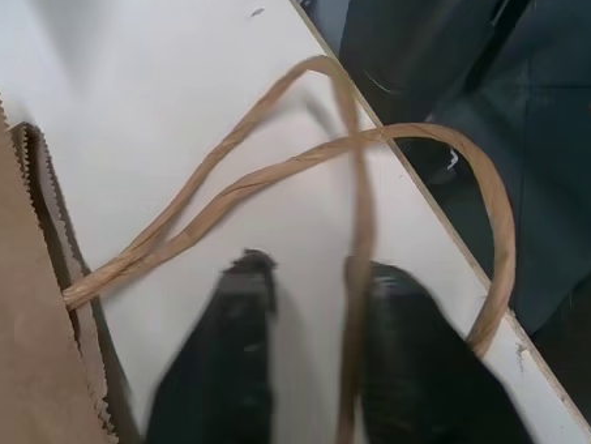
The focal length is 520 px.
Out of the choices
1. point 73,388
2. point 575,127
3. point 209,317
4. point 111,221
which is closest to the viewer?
point 209,317

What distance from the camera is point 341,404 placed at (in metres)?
0.097

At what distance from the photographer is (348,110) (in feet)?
0.403

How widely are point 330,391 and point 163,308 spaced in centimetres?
4.3

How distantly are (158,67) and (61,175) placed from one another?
0.040m

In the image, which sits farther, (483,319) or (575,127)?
(575,127)

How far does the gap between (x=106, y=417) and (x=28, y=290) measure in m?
0.033

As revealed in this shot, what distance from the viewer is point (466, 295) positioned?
10.3 centimetres

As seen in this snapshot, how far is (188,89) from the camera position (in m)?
0.137

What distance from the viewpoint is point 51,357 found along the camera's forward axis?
0.104m

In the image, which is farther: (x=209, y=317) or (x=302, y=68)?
(x=302, y=68)

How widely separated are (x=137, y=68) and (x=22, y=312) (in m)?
0.075

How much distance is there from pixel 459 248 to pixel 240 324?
0.054 m

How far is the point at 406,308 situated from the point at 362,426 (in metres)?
0.025

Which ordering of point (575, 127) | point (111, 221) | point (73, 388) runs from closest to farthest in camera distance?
1. point (73, 388)
2. point (111, 221)
3. point (575, 127)

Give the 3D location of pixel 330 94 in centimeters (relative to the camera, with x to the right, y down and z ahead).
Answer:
(0.8, -3.1, 12.6)

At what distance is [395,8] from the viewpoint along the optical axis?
32.0 cm

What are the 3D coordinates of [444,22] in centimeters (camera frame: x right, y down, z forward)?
(8.8, -11.9, 31.2)

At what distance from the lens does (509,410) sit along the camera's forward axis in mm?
66

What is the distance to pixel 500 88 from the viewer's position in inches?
33.77

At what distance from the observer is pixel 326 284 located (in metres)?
0.110

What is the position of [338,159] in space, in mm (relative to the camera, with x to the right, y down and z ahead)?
(10, -14, 119)
